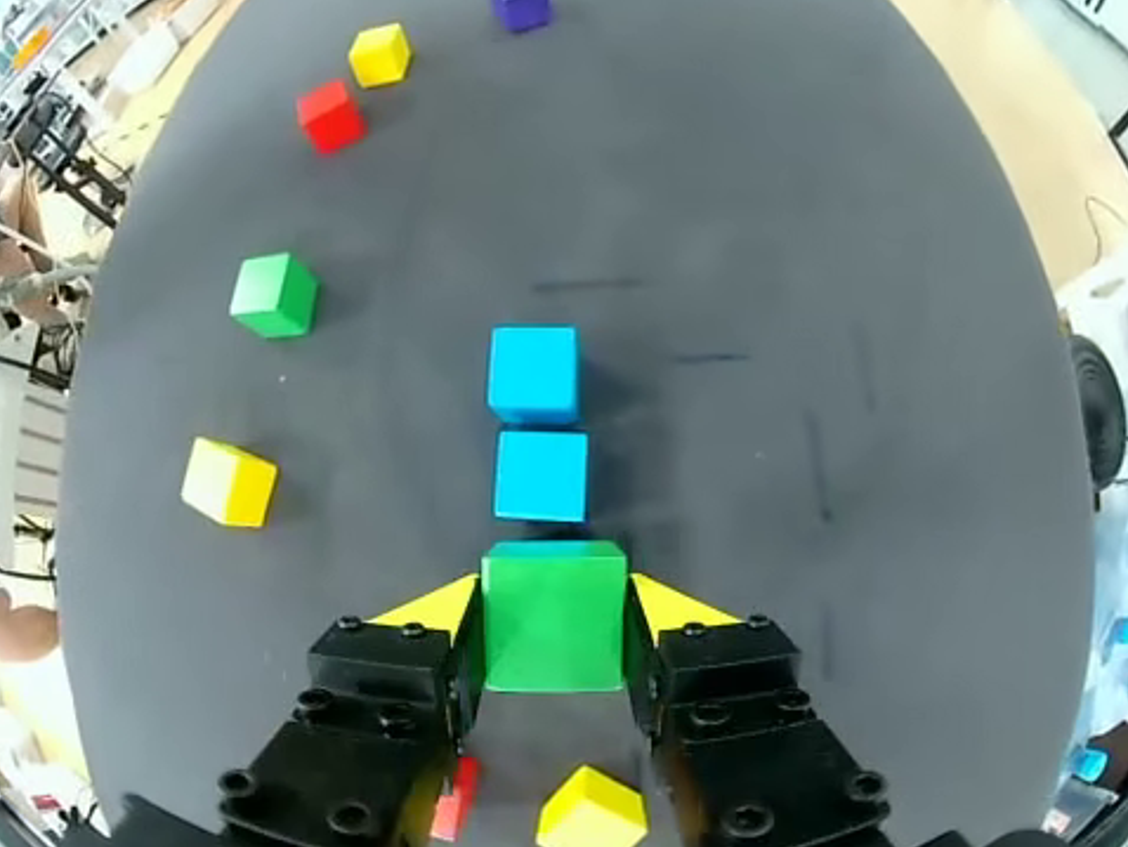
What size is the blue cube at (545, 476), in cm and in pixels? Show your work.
Real span ≈ 3.0 cm
Endpoints: (497, 474), (587, 478)
Span in pixels = √((587 − 497)² + (478 − 474)²) = 90 px
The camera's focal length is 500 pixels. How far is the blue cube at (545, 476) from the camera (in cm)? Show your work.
Depth = focal length × real span / span in pixels = 500 × 3.0 / 90 = 16.7 cm
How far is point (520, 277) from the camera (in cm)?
21.8
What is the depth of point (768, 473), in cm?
19.2
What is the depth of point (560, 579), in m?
0.10
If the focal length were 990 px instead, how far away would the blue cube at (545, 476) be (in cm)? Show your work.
Depth = focal length × real span / span in pixels = 990 × 3.0 / 90 = 33.0 cm
